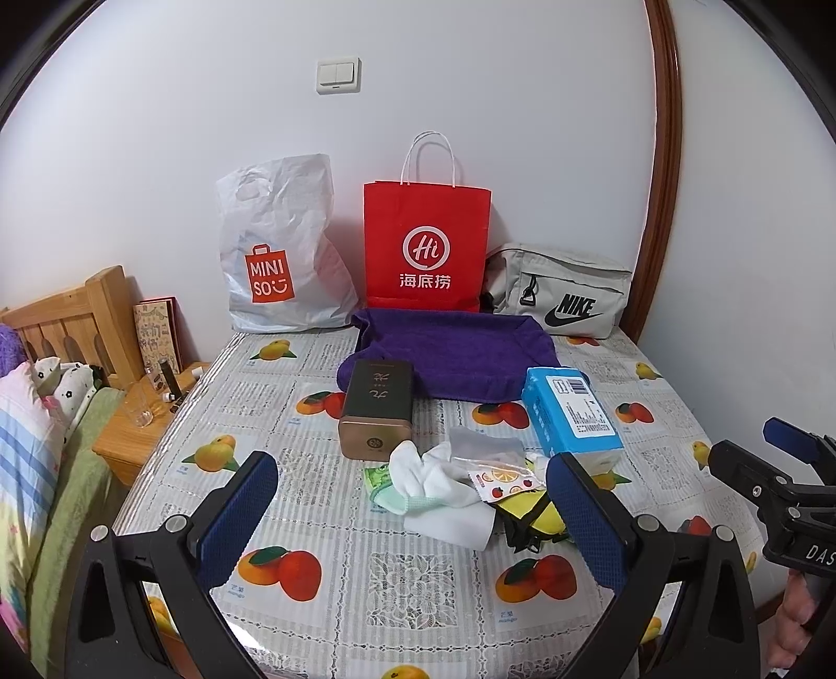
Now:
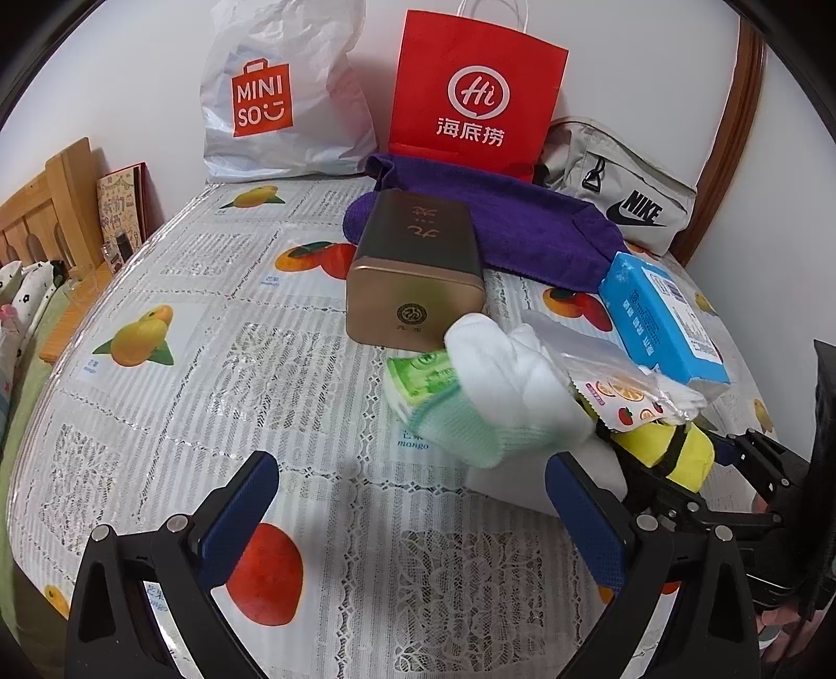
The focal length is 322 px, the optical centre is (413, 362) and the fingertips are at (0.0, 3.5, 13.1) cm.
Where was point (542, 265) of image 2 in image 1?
[469, 390]
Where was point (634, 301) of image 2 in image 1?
[538, 404]
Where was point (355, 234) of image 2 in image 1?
[344, 387]
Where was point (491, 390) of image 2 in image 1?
[405, 484]
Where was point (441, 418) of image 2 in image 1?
[383, 498]
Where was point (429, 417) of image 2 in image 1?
[377, 498]
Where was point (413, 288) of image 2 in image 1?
[373, 429]
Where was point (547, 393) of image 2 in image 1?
[436, 481]
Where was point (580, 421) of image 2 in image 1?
[459, 495]
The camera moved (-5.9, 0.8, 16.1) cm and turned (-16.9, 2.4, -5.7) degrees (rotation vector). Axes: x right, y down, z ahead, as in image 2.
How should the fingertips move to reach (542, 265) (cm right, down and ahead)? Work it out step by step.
Match in image 1: (469, 390)
Lens distortion: too large to triangulate
Estimated depth ≈ 27.8 cm
Right of the camera ≈ 12.3 cm
Down from the camera ≈ -9.3 cm
Offset = (right, down, depth) - fingertips = (12.3, -9.3, 27.8) - (0.0, 3.5, 13.1) = (12.3, -12.8, 14.7) cm
Would the fingertips close on that exact spot? no
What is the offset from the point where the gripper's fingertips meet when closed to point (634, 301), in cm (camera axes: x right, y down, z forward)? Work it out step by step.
Match in image 1: (538, 404)
Lens distortion: too large to triangulate
Estimated depth ≈ 24.4 cm
Right of the camera ≈ 20.6 cm
Down from the camera ≈ -5.7 cm
Offset = (right, down, depth) - fingertips = (20.6, -5.7, 24.4) - (0.0, 3.5, 13.1) = (20.6, -9.2, 11.3) cm
Would the fingertips close on that exact spot? no
